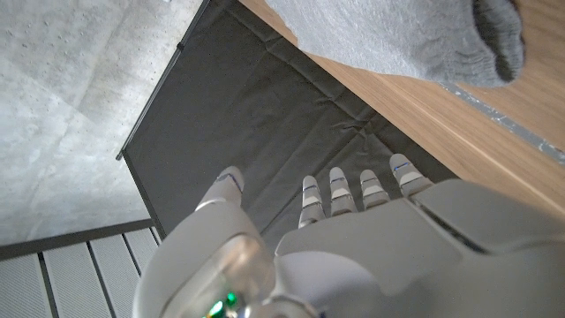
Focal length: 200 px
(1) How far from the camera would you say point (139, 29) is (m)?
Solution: Somewhere near 0.760 metres.
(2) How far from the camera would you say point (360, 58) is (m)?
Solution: Somewhere near 0.316 metres.
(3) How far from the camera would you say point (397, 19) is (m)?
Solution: Somewhere near 0.186 metres.
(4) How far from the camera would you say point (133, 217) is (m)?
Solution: Somewhere near 1.482 metres.
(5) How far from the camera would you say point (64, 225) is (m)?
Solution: Somewhere near 1.173 metres.
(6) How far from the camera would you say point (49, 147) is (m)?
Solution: Somewhere near 0.862 metres.
